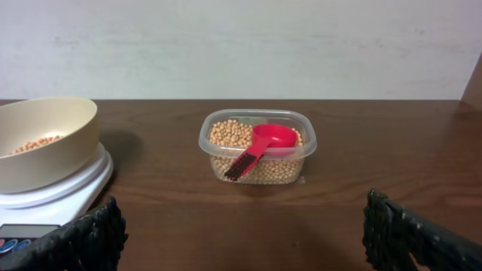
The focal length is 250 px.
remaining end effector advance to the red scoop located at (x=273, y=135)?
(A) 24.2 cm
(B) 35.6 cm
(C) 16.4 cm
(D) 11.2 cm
A
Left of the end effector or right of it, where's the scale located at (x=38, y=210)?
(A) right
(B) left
B
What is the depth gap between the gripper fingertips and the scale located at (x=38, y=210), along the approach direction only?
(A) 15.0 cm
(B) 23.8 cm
A
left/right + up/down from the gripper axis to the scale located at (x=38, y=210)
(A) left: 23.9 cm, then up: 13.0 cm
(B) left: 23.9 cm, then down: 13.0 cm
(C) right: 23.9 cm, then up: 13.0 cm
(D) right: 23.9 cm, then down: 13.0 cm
B
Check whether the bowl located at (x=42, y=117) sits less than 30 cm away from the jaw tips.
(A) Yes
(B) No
B
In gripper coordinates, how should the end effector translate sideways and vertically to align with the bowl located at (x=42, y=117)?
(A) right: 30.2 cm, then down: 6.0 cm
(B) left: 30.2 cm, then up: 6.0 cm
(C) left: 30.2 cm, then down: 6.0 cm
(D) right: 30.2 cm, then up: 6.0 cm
C
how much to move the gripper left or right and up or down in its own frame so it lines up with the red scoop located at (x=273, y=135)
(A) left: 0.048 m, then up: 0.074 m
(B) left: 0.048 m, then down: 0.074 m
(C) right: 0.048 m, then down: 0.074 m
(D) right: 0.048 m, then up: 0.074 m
C
